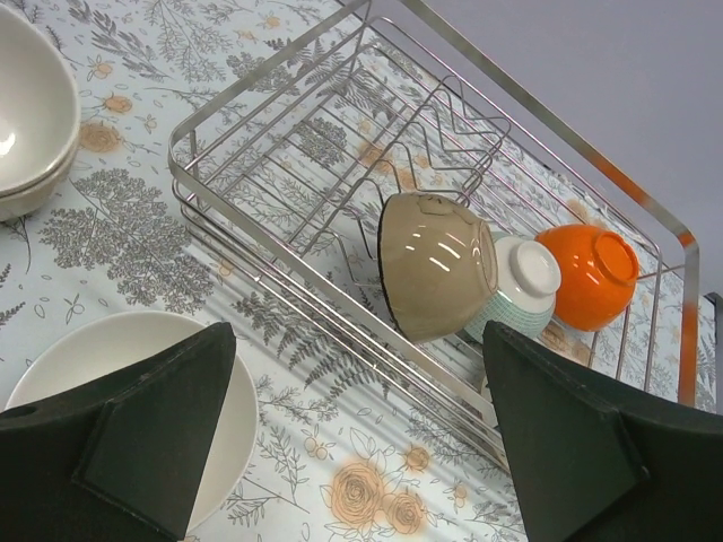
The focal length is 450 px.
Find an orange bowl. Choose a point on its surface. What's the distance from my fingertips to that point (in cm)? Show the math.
Where the fingertips would meet: at (357, 333), depth ~ 14.9 cm
Orange bowl: at (599, 264), depth ~ 41.0 cm
Ahead = object depth - fingertip depth = 41.0 - 14.9 = 26.1 cm
Right of the fingertips ~ 22.2 cm
Down from the fingertips ~ -3.0 cm
Straight-line distance = sqrt(ahead**2 + right**2 + down**2) = sqrt(26.1**2 + 22.2**2 + (-3.0)**2) = 34.4 cm
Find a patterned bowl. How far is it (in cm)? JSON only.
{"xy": [528, 271], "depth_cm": 35.7}
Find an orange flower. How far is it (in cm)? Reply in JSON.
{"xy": [357, 486], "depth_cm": 31.7}
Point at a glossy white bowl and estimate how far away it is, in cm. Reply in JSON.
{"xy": [38, 90], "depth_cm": 28.0}
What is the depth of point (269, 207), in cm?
38.3
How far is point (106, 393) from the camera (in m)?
0.087
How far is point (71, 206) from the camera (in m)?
0.314
